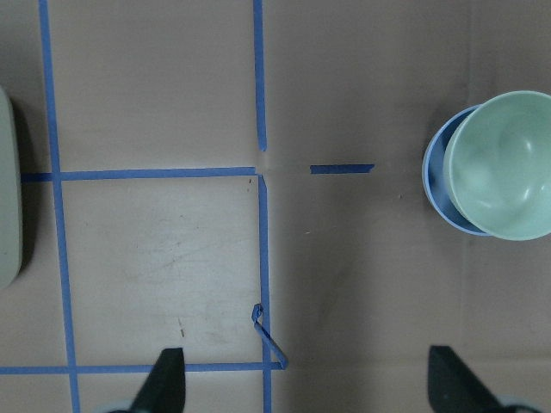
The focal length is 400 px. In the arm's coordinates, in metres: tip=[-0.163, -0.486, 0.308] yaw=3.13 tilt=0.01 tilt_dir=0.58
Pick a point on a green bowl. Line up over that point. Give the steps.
Green bowl: at (498, 151)
Spot straight below the gripper: (290, 227)
Error right in the image: about 0.232 m
Error up in the image: about 0.086 m
Image right, in the arm's axes = (cos(yaw), sin(yaw)) = (cos(3.13), sin(3.13)) = (-1.000, 0.012)
Image up, in the arm's axes = (-sin(yaw), cos(yaw)) = (-0.012, -1.000)
Move = error right * image right + error up * image up = 0.232 * (-1.000, 0.012) + 0.086 * (-0.012, -1.000) = (-0.233, -0.083) m
New position = tip + move = (-0.163, -0.486) + (-0.233, -0.083) = (-0.396, -0.569) m
Distance to move = sqrt((-0.233)^2 + (-0.083)^2) = 0.247 m
Lined up to begin with (within 0.02 m)? 0.247 >= 0.02, so no
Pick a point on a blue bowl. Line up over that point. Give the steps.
Blue bowl: at (433, 161)
Spot straight below the gripper: (290, 227)
Error right in the image: about 0.146 m
Error up in the image: about 0.076 m
Image right, in the arm's axes = (cos(yaw), sin(yaw)) = (cos(3.13), sin(3.13)) = (-1.000, 0.012)
Image up, in the arm's axes = (-sin(yaw), cos(yaw)) = (-0.012, -1.000)
Move = error right * image right + error up * image up = 0.146 * (-1.000, 0.012) + 0.076 * (-0.012, -1.000) = (-0.147, -0.074) m
New position = tip + move = (-0.163, -0.486) + (-0.147, -0.074) = (-0.310, -0.560) m
Distance to move = sqrt((-0.147)^2 + (-0.074)^2) = 0.165 m
Lined up to begin with (within 0.02 m)? 0.165 >= 0.02, so no
